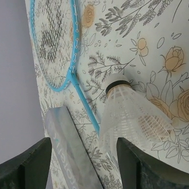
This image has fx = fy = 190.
fingertip approach distance the shuttlecock at (131, 114) ... 25 mm
the shuttlecock at (131, 114) left/right from fingers ... 42 mm to the right
